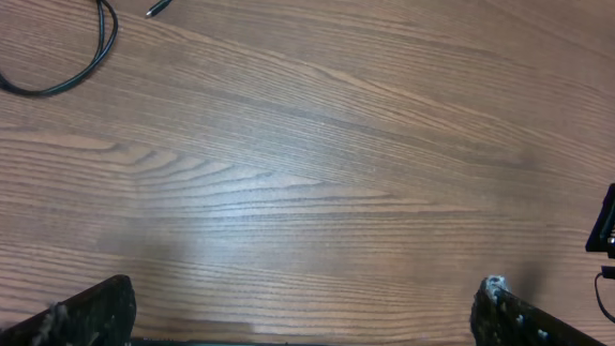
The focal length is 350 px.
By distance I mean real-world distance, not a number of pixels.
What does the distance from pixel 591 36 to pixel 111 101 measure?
89.1cm

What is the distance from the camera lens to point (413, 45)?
0.55 meters

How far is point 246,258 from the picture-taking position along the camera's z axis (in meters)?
0.42

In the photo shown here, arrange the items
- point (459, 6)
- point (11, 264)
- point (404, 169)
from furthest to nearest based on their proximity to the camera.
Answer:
1. point (459, 6)
2. point (404, 169)
3. point (11, 264)

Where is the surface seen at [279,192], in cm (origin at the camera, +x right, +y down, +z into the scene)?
(-3.6, 2.5, 44.5)

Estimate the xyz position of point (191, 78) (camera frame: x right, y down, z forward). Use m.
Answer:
(-0.144, -0.117, 0.430)

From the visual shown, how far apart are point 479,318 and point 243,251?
0.35 meters

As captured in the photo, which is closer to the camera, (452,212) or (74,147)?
(74,147)

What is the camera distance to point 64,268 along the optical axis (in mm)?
357

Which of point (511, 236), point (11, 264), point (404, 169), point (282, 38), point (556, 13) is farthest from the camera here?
point (556, 13)

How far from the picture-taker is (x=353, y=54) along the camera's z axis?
0.51 metres

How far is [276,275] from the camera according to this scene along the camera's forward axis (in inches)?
16.83

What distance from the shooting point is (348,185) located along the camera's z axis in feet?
1.57

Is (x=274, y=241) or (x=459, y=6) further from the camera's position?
(x=459, y=6)

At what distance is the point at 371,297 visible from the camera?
0.46 m

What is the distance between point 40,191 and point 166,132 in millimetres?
141

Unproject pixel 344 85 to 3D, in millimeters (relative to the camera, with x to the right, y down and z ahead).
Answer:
(53, -126, 500)

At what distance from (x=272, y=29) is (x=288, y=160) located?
0.18 m

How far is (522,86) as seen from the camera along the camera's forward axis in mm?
621

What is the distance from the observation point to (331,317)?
44.2cm

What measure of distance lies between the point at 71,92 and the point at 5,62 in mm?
68

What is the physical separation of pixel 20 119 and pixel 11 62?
0.06 m

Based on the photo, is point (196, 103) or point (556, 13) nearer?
point (196, 103)
